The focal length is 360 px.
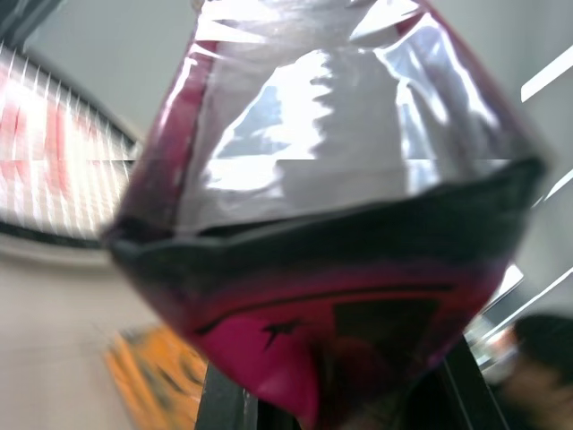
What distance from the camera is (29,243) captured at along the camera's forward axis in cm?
25.3

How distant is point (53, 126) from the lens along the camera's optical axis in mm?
382

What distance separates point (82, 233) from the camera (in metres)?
0.297

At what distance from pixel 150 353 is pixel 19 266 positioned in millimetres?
112

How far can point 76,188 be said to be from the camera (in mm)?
335

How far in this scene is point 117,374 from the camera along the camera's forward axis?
0.243 m

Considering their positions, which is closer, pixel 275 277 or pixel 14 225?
pixel 275 277

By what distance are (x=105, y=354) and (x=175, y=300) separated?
0.736 ft

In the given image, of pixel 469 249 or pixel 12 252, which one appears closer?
pixel 469 249

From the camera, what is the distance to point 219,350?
65 millimetres

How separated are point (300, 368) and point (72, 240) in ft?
0.907

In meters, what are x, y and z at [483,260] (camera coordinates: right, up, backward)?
(0.035, -0.008, -0.063)

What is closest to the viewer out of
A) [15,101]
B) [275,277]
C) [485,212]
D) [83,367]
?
[275,277]

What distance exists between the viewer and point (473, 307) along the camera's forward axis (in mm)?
62

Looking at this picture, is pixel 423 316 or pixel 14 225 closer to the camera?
pixel 423 316

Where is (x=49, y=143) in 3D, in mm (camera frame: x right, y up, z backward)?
(-240, 74, -353)

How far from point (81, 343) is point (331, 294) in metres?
0.247

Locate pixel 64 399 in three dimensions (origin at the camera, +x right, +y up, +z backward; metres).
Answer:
(-0.131, -0.108, -0.205)

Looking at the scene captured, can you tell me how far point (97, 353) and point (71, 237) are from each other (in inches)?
3.84

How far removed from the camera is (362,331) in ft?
0.197

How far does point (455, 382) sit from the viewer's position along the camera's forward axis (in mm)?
68

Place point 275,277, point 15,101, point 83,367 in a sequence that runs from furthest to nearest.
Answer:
point 15,101 → point 83,367 → point 275,277
